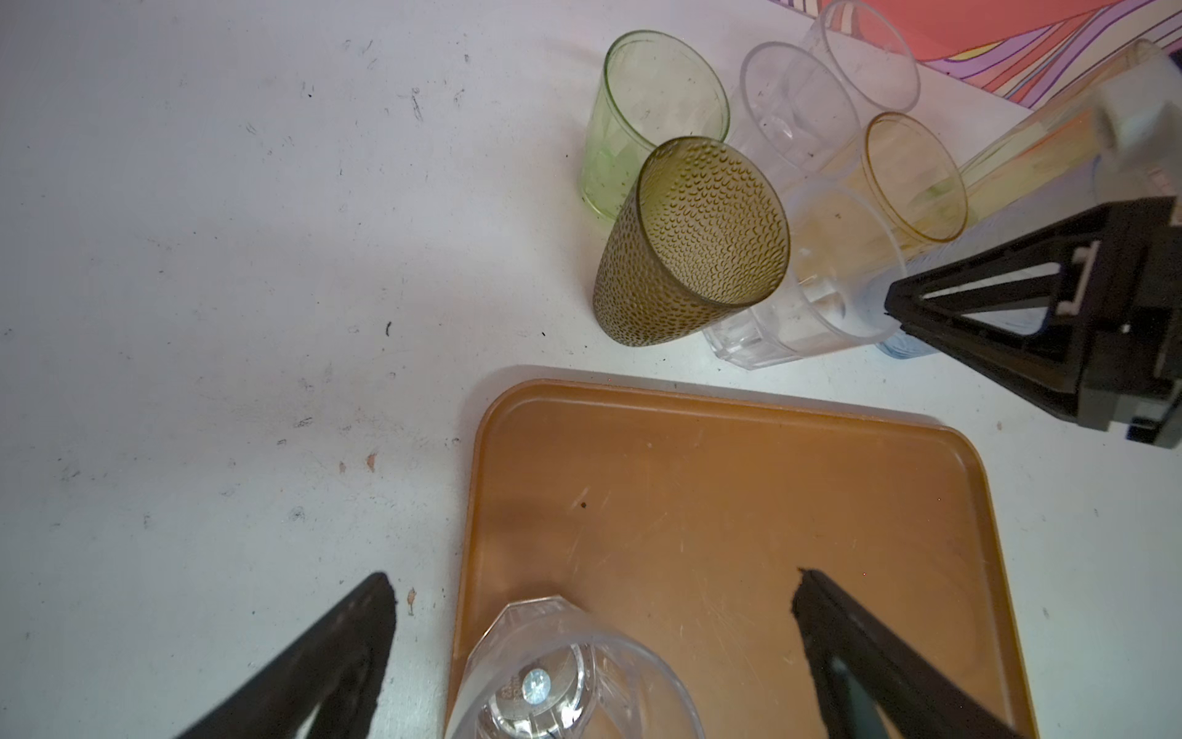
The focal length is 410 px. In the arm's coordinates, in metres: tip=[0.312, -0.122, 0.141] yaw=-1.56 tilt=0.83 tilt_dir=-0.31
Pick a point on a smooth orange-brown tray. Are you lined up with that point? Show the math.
Smooth orange-brown tray: pixel (650, 504)
Spot straight below the gripper: (507, 549)
Error right in the image ≈ 0.079 m
Error up in the image ≈ 0.020 m
Image right, in the arm's axes = (cos(yaw), sin(yaw)) = (cos(-1.56), sin(-1.56)) = (0.011, -1.000)
Image up, in the arm's axes = (-sin(yaw), cos(yaw)) = (1.000, 0.011)
Move = error right × image right + error up × image up = 0.079 × (0.011, -1.000) + 0.020 × (1.000, 0.011) = (0.021, -0.079) m
Target = tip + move = (0.312, -0.122) + (0.021, -0.079) = (0.333, -0.201) m
Length of the move = √(0.021² + (-0.079)²) = 0.082 m
Lined up (within 0.02 m)? 0.082 ≥ 0.02, so no
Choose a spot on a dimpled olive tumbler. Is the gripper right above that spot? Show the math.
Dimpled olive tumbler: pixel (720, 237)
Spot straight below the gripper: (507, 549)
Error right in the image ≈ 0.096 m
Error up in the image ≈ 0.148 m
Image right, in the arm's axes = (cos(yaw), sin(yaw)) = (cos(-1.56), sin(-1.56)) = (0.011, -1.000)
Image up, in the arm's axes = (-sin(yaw), cos(yaw)) = (1.000, 0.011)
Move = error right × image right + error up × image up = 0.096 × (0.011, -1.000) + 0.148 × (1.000, 0.011) = (0.149, -0.094) m
Target = tip + move = (0.312, -0.122) + (0.149, -0.094) = (0.461, -0.216) m
Length of the move = √(0.149² + (-0.094)²) = 0.176 m
Lined up (within 0.02 m)? 0.176 ≥ 0.02, so no
